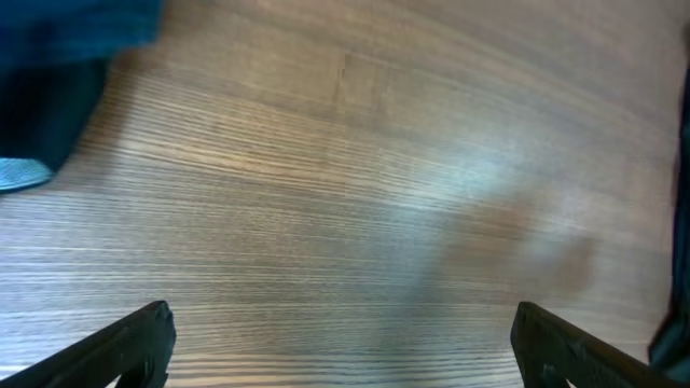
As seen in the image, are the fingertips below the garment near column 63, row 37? Yes.
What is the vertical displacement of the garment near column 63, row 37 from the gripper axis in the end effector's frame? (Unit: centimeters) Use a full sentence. Aligning the fingers with the garment near column 63, row 37, as seen in the wrist camera, takes a vertical move of 7cm up.
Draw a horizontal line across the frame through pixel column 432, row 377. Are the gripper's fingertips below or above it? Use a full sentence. In the frame, the gripper's fingertips are above pixel column 432, row 377.
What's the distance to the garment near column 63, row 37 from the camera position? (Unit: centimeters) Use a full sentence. In this image, the depth of the garment near column 63, row 37 is roughly 15cm.
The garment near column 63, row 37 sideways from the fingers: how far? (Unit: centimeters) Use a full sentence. Measured sideways from the fingers, the position of the garment near column 63, row 37 is 12cm to the left.
